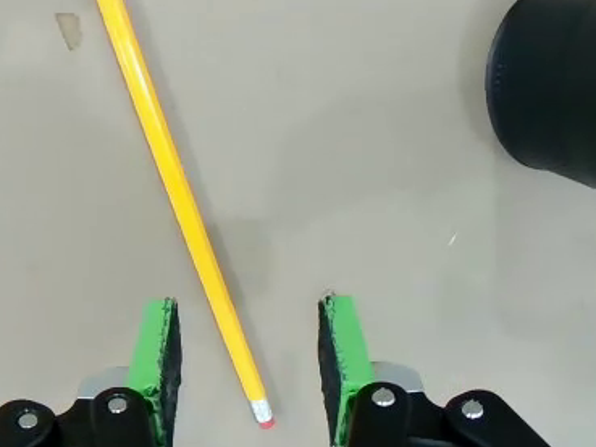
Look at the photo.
So how far away from us is pixel <134, 313> in this picture?
[A] 0.312 metres
[B] 0.209 metres
Answer: B
camera distance: pixel <427, 128> less than pixel <587, 18>?
[A] No
[B] Yes
Answer: A
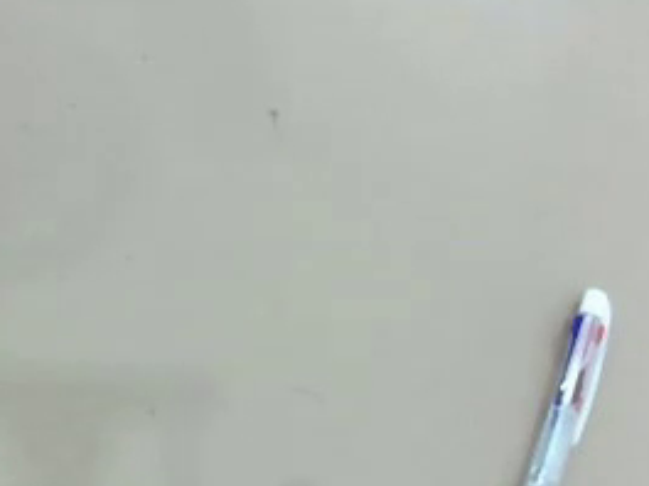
So how far away from us is pixel <532, 293> in this picture?
[A] 0.280 metres
[B] 0.130 metres
[C] 0.060 metres
[D] 0.604 metres
Answer: A
camera distance: pixel <642, 298> less than pixel <205, 420>?
[A] Yes
[B] No
Answer: B
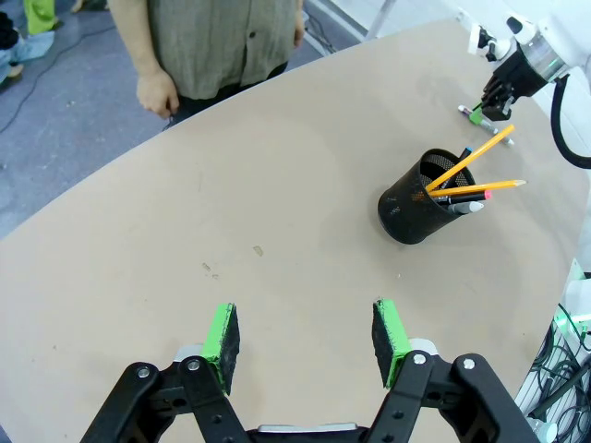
So how far away from us is pixel <545, 202> in this picture?
[A] 0.347 metres
[B] 0.230 metres
[C] 0.525 metres
Answer: C
camera distance: pixel <467, 317> less than pixel <59, 342>?
[A] Yes
[B] No
Answer: B
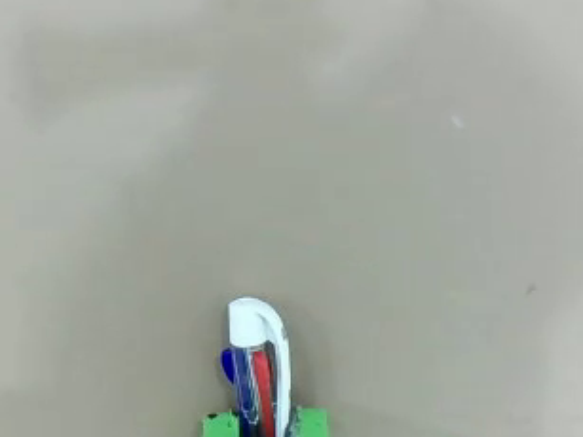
So how far away from us is pixel <572, 432> in this picture?
[A] 0.061 metres
[B] 0.155 metres
[C] 0.097 metres
[D] 0.038 metres
Answer: B
camera distance: pixel <340, 107> less than pixel <356, 434>?
[A] No
[B] Yes
Answer: B
